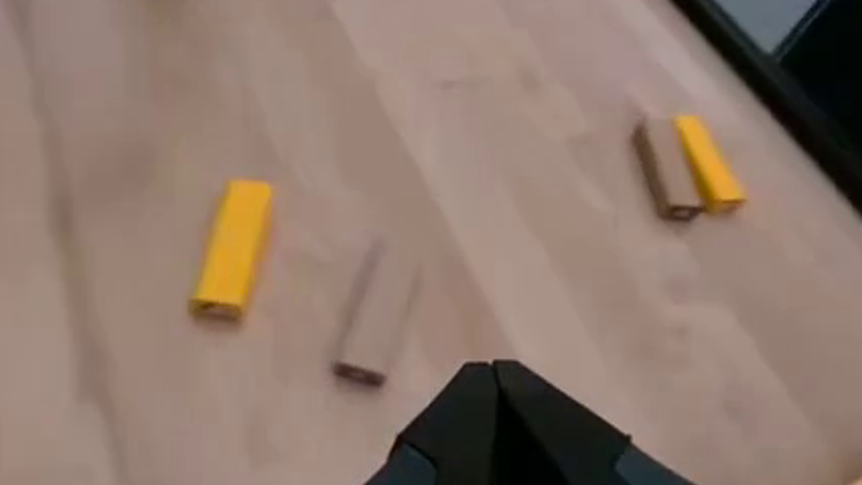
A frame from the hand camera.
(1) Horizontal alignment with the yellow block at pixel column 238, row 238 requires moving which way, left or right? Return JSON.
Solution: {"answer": "left"}
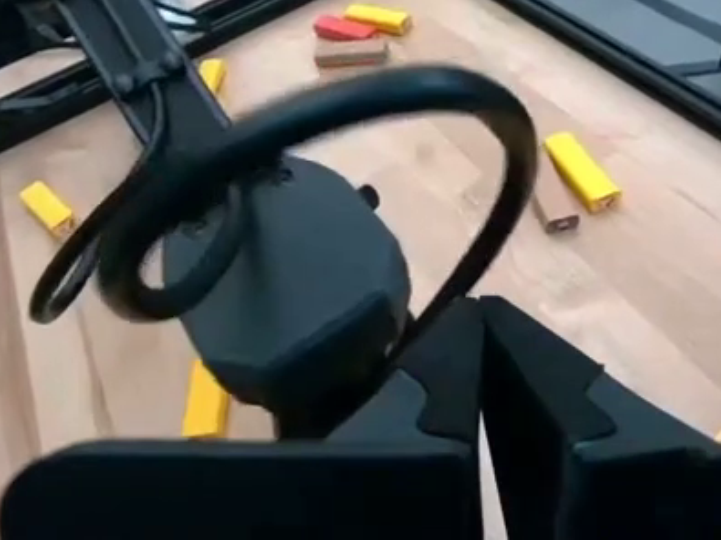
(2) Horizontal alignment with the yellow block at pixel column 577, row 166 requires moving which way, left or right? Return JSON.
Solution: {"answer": "right"}
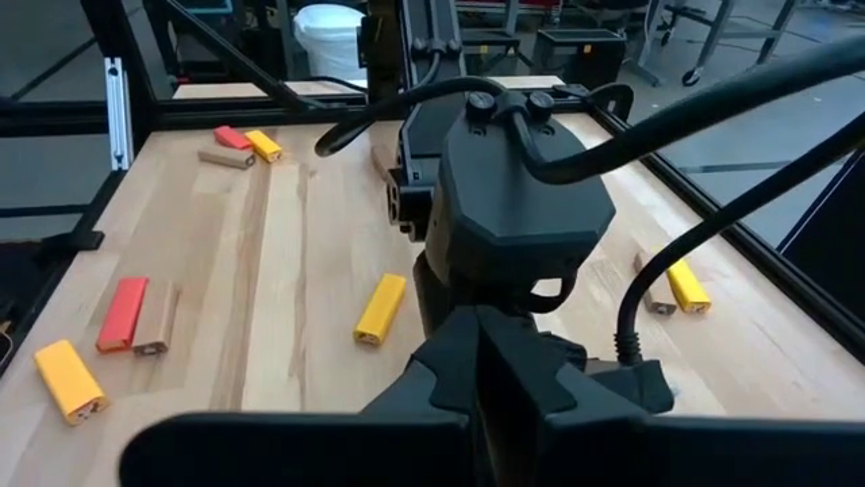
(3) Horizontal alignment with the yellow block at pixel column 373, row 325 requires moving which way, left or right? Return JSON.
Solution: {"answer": "left"}
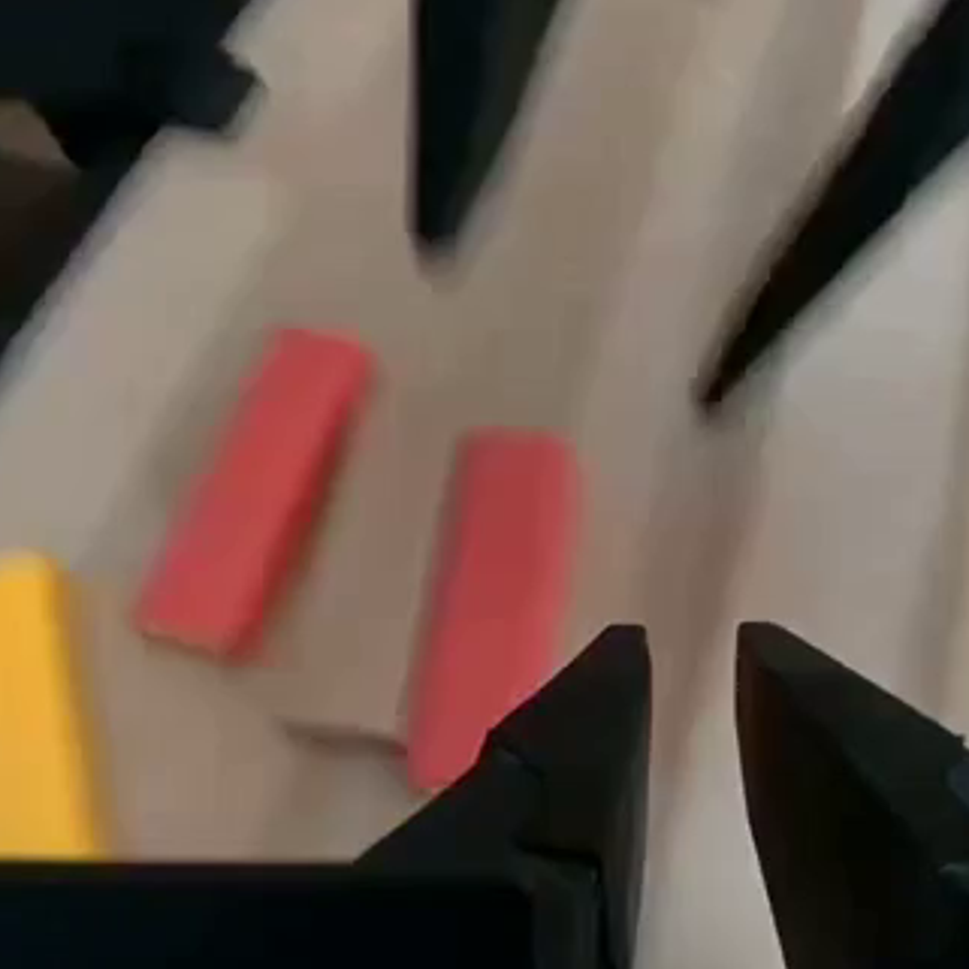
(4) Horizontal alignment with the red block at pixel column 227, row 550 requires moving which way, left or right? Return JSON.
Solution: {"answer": "left"}
